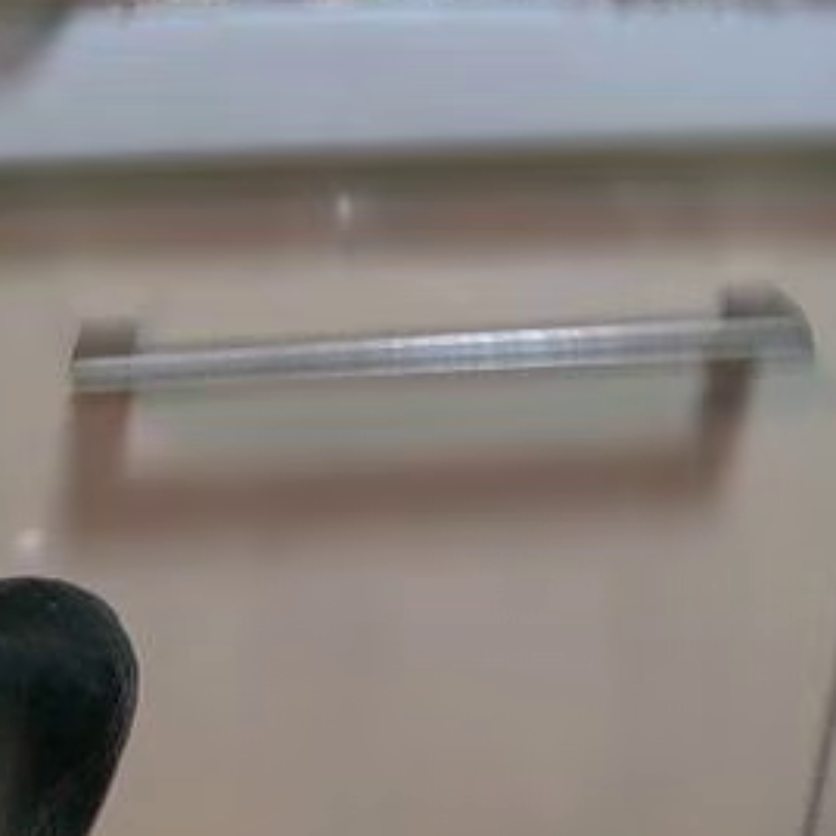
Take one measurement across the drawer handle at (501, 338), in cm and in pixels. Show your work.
True span ≈ 18.0 cm
Edges: (71, 360), (807, 323)
Apparent span = √((807 - 71)² + (360 - 323)²) = 737 px
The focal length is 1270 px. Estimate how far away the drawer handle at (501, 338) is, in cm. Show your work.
Distance from the camera = focal length · true span / apparent span = 1270 · 18.0 / 737 = 31.0 cm
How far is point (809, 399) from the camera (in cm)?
33.3
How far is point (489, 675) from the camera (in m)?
0.37
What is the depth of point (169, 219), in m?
0.28
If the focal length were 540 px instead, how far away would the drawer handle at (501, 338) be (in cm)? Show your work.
Distance from the camera = focal length · true span / apparent span = 540 · 18.0 / 737 = 13.2 cm
